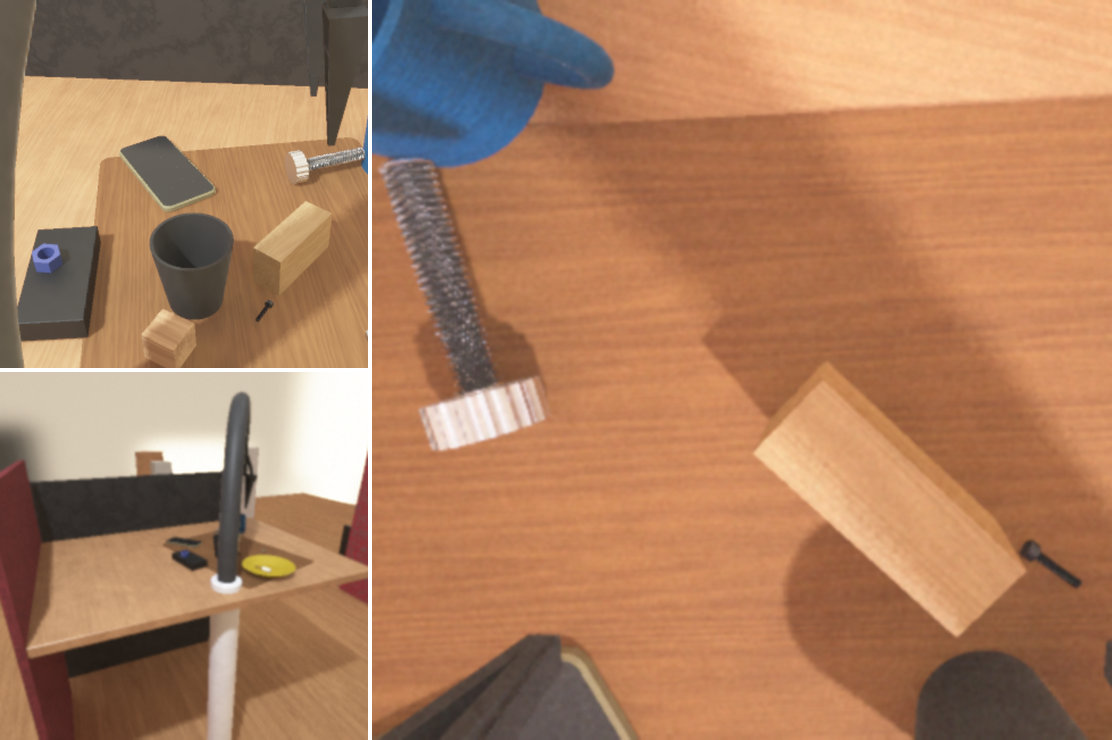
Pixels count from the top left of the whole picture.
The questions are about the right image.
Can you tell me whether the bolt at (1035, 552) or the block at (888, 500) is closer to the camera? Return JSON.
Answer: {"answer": "block"}
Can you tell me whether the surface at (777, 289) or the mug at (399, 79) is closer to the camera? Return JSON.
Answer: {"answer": "mug at (399, 79)"}
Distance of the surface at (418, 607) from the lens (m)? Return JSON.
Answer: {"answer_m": 0.287}
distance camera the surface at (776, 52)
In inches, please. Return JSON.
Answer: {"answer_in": 9.4}
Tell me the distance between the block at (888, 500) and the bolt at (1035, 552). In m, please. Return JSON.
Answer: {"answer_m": 0.076}
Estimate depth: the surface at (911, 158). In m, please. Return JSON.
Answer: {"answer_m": 0.235}
